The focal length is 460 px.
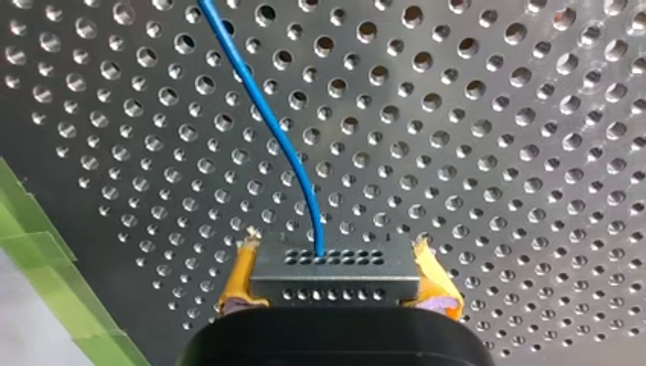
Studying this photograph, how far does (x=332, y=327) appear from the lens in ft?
0.261

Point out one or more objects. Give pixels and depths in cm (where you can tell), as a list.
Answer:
- dark rectangular connector (335,287): 11.0 cm
- thin blue cable (282,138)
- perforated metal table (518,151): 22.9 cm

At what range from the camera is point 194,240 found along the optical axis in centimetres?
27.4

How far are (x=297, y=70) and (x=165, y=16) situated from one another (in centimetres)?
6.2

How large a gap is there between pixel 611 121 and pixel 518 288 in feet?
0.369

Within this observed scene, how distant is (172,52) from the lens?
21.2 cm

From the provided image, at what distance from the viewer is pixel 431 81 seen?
21.3cm

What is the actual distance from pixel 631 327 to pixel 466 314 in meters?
0.105

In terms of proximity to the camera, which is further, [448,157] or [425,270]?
[448,157]

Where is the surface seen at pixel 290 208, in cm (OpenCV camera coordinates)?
(-2.0, 0.7, 25.7)

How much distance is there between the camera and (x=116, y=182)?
254mm

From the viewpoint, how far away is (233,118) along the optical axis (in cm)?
22.8

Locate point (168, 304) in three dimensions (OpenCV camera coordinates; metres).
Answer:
(-0.104, 0.072, 0.306)

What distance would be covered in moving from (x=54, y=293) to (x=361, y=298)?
276mm

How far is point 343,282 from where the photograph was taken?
10.9 cm

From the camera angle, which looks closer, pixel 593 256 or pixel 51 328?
pixel 593 256

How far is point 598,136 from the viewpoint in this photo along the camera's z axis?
0.223m

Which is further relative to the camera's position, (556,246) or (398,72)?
(556,246)
